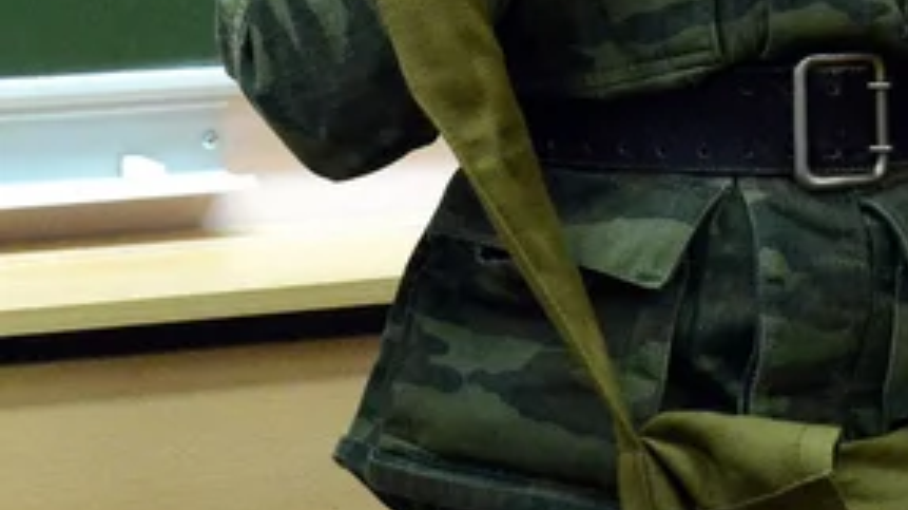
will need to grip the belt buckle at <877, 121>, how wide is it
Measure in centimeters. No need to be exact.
4 centimeters.

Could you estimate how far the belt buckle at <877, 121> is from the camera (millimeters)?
1862 millimeters.

